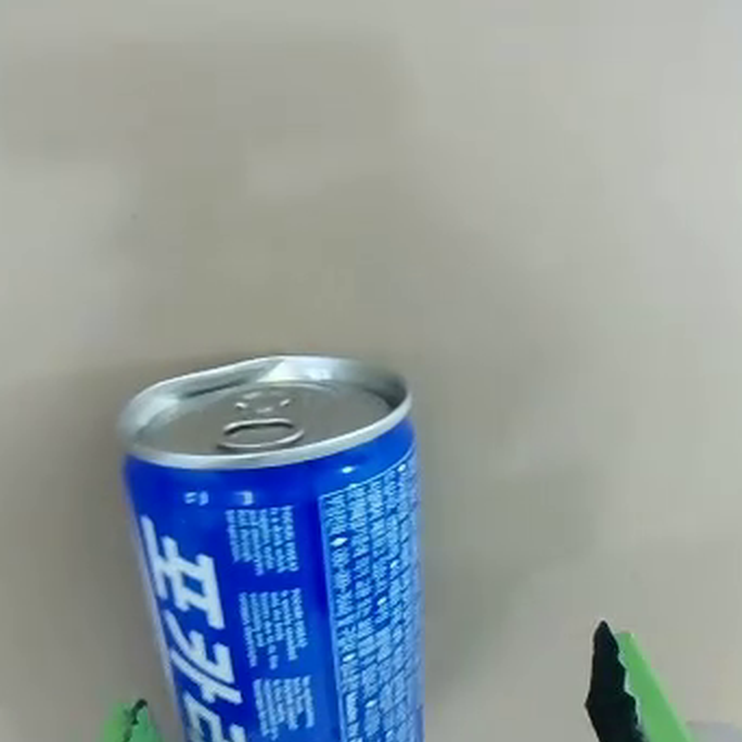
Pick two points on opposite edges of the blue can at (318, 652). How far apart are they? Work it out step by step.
True span ≈ 4.9 cm
Edge pixels: (162, 662), (422, 646)
Apparent span = √((422 - 162)² + (662 - 646)²) = 260 px
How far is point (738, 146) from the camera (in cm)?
17.1
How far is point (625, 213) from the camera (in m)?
0.17
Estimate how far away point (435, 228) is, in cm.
15.9
